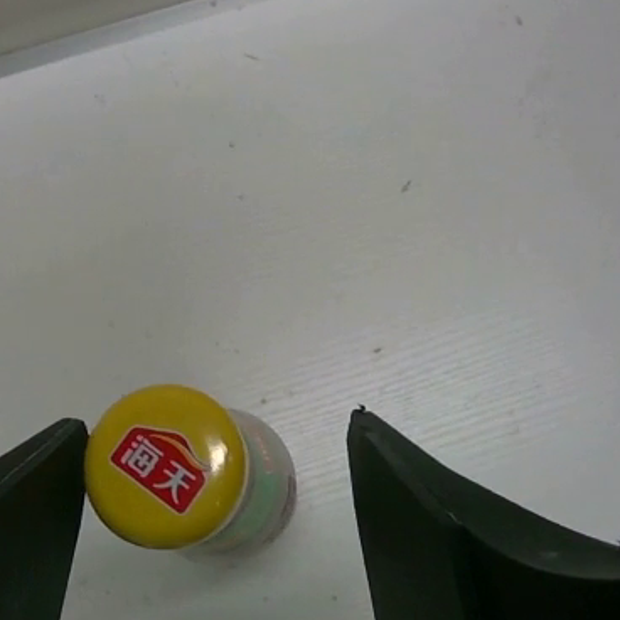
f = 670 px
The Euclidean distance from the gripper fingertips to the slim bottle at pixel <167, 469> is 0.8 inches.
